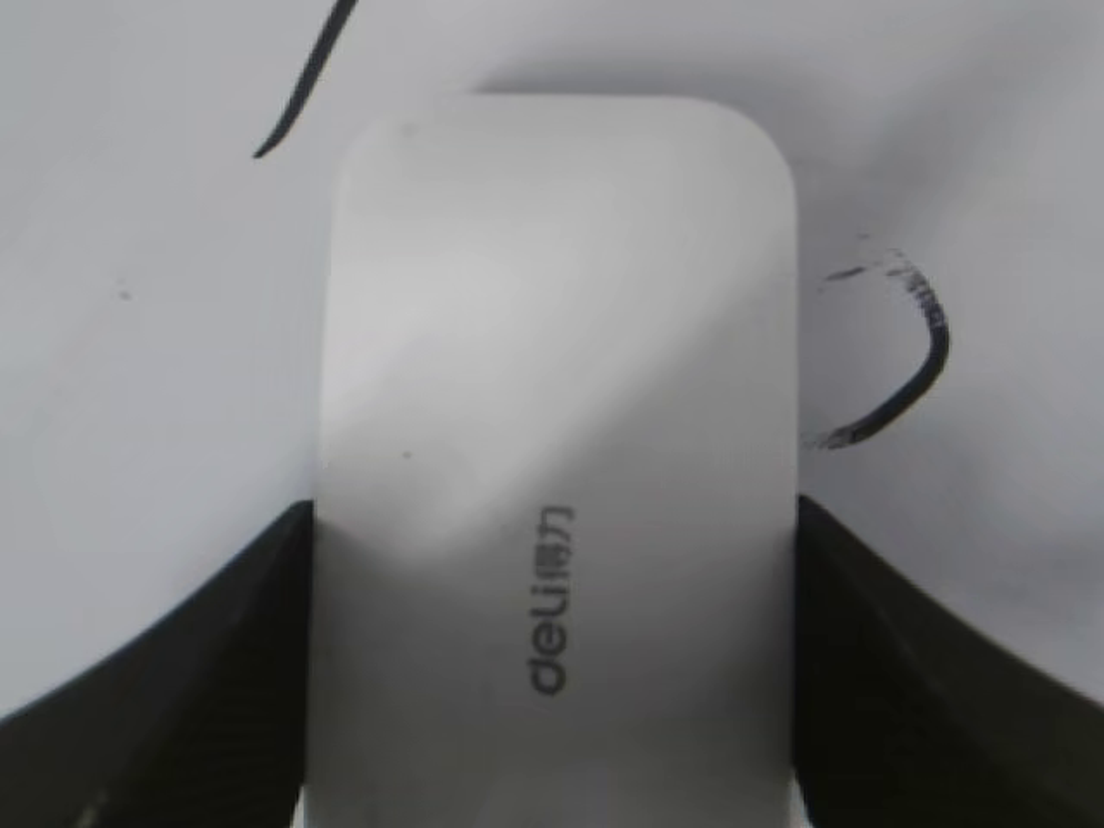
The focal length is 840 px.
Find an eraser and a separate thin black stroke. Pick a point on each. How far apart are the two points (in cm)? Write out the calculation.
Eraser: pixel (561, 468), depth ≈ 10.2 cm
Separate thin black stroke: pixel (307, 78), depth ≈ 15.5 cm
Difference in the image plane ≈ 8.0 cm
Depth difference = 15.5 − 10.2 = 5.3 cm
Straight-line distance = √(difference in the image plane² + depth difference²) = √(8.0² + 5.3²) = 9.6 cm
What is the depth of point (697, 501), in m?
0.102
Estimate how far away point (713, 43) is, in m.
0.154
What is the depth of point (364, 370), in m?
0.105
